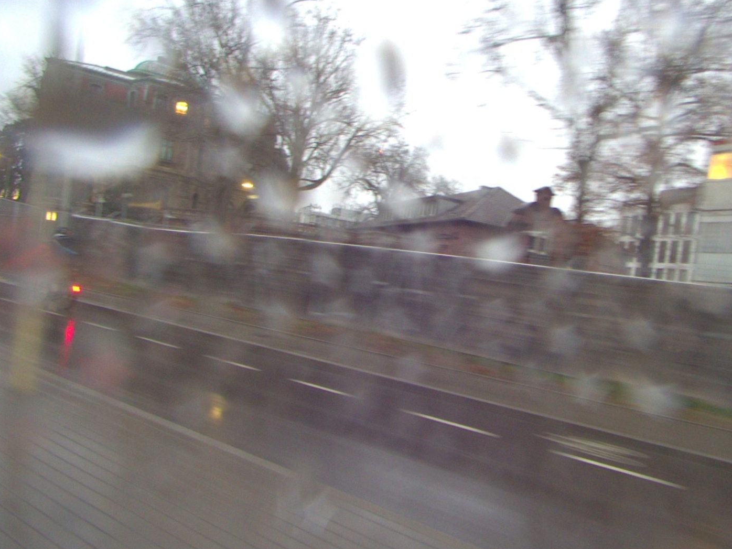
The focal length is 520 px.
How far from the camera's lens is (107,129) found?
64.8 meters

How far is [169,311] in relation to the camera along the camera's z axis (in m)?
14.2

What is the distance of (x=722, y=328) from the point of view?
850cm

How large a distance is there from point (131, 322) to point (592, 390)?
10.5 meters

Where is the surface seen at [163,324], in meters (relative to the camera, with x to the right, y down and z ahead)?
(-4.58, 1.11, 12.30)

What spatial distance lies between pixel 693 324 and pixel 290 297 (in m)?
9.82

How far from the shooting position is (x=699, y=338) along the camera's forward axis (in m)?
8.74

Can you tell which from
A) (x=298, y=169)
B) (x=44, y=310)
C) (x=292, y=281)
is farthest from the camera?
(x=298, y=169)

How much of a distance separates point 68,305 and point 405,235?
36970 millimetres

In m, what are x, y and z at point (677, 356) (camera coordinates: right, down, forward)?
(5.68, 1.43, 8.89)

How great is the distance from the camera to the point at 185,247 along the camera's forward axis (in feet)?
57.3

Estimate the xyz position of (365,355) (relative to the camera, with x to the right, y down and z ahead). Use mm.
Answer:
(-2, 1591, 10500)

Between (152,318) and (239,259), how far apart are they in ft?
12.2

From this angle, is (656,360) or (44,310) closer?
(44,310)

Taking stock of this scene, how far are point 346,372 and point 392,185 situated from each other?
5159 cm

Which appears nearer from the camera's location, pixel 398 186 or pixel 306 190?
pixel 306 190

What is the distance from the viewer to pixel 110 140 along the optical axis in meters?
64.9

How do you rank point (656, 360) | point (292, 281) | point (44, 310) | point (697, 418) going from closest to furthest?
point (44, 310) < point (697, 418) < point (656, 360) < point (292, 281)

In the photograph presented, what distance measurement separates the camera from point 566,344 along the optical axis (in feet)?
33.0

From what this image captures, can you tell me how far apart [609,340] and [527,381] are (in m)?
1.79

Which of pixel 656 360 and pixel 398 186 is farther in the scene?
pixel 398 186

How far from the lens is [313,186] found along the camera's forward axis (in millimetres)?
57439

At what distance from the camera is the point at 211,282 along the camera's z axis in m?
16.6
